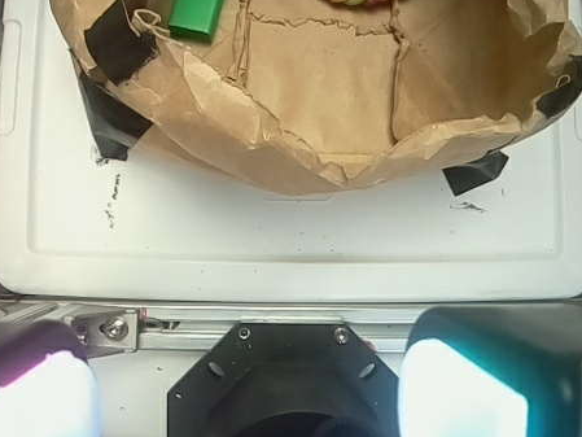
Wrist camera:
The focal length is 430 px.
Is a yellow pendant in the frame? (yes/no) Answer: no
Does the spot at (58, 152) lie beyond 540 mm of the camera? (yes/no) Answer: no
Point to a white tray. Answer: (293, 237)
